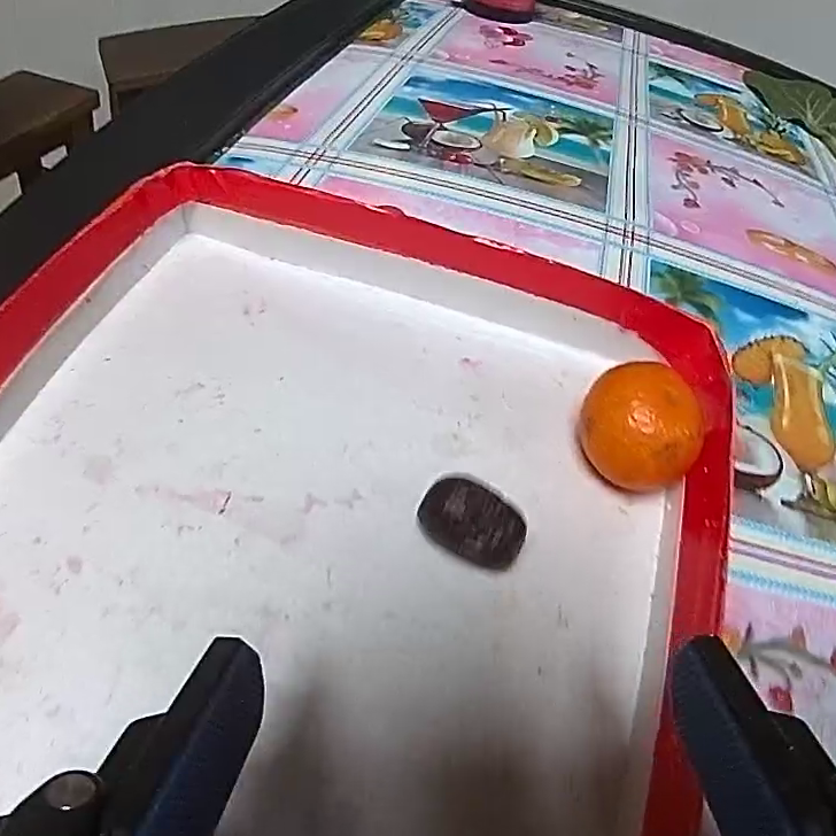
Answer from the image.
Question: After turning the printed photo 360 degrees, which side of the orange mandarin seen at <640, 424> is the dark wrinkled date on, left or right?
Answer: left

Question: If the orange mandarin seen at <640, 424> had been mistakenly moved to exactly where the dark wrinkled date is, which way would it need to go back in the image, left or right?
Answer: right

